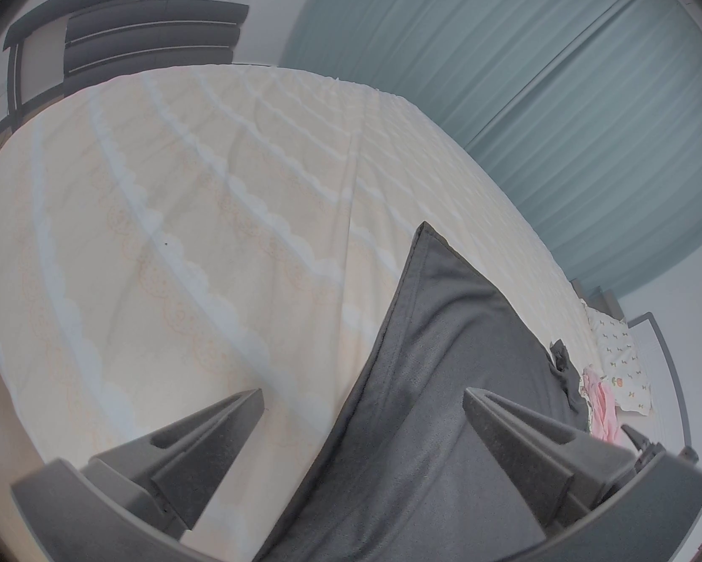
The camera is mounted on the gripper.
* **camera range to the spot at (187, 301) (m):** 0.111
* **camera range to the spot at (536, 172) (m):** 0.997
* **camera range to the spot at (307, 244) (m):** 0.174
* **camera range to the spot at (347, 358) (m):** 0.142
* **camera range to the spot at (392, 172) (m):** 0.321
